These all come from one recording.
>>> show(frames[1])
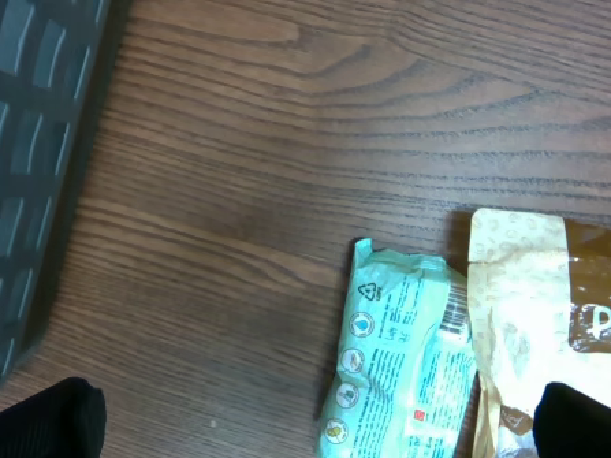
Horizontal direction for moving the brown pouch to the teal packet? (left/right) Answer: left
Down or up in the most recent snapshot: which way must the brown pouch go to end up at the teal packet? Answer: down
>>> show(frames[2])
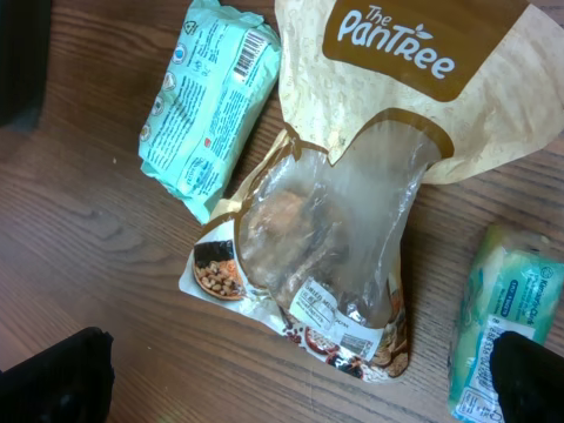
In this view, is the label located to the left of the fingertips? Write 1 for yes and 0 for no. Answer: 0
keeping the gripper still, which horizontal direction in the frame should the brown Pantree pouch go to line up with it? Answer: left
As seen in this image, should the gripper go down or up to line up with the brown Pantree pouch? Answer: up
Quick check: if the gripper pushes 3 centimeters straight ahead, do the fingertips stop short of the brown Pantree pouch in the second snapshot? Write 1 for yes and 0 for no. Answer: 1
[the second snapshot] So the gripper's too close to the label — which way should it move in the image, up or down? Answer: down
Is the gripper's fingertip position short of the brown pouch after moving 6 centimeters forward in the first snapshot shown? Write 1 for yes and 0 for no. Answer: 1
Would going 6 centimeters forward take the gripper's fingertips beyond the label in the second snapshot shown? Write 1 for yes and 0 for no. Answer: 0
